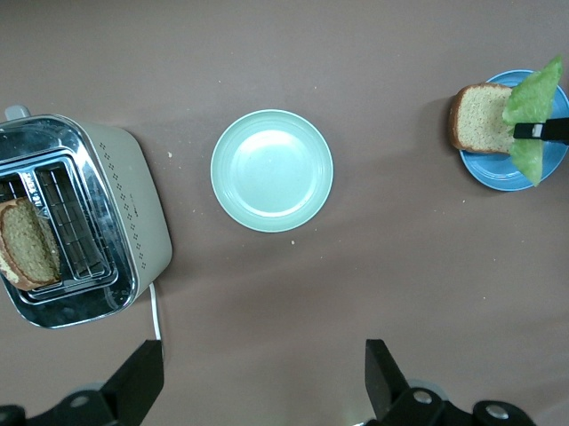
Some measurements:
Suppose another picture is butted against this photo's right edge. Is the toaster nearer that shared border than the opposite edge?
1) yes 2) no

2

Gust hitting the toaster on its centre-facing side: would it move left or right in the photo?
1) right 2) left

2

